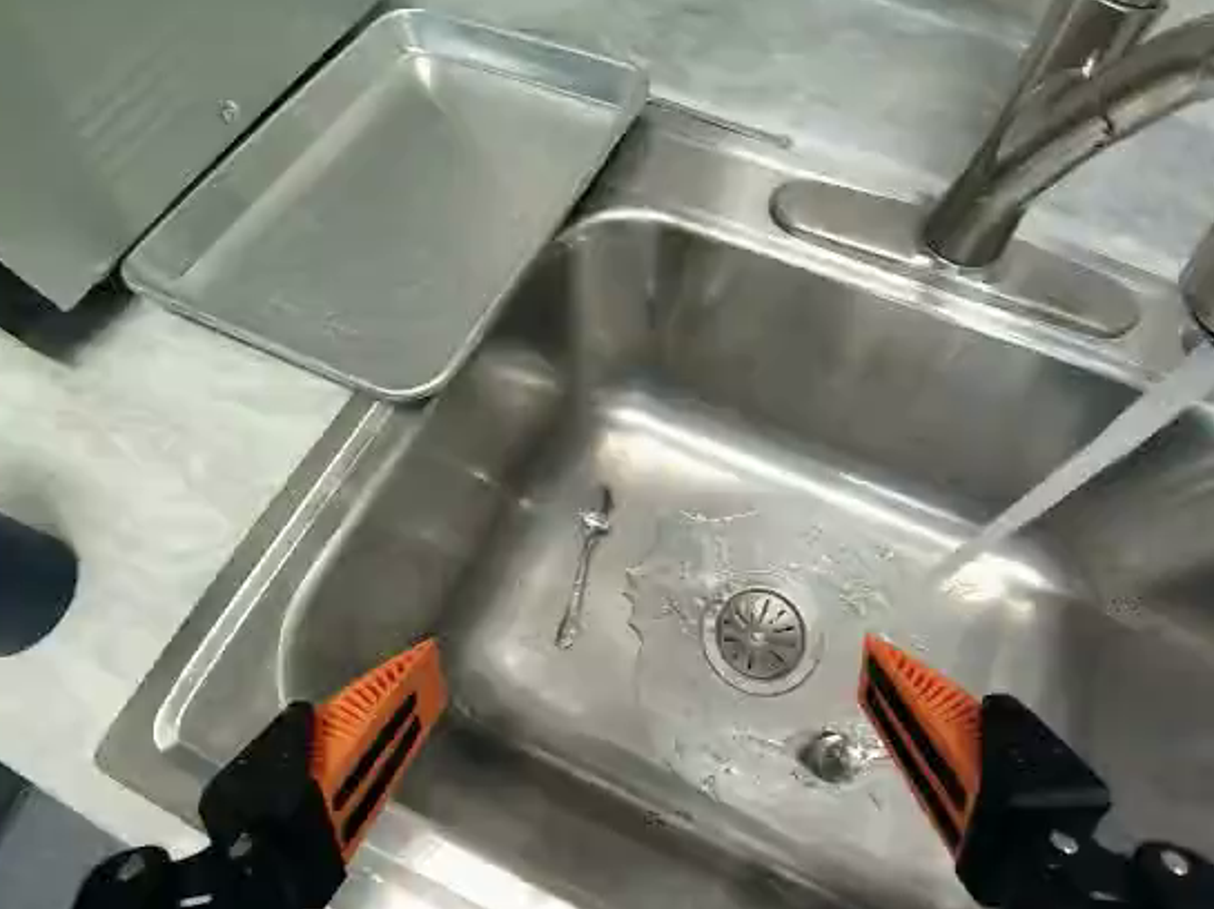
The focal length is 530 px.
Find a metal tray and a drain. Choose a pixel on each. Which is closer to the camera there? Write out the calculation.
Metal tray: at (361, 239), depth: about 36.8 cm
Drain: at (756, 640), depth: about 50.1 cm
Compare the depths: 36.8 < 50.1
Answer: metal tray
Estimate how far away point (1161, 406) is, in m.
0.18
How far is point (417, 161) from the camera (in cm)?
39.7
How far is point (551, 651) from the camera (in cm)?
48.7
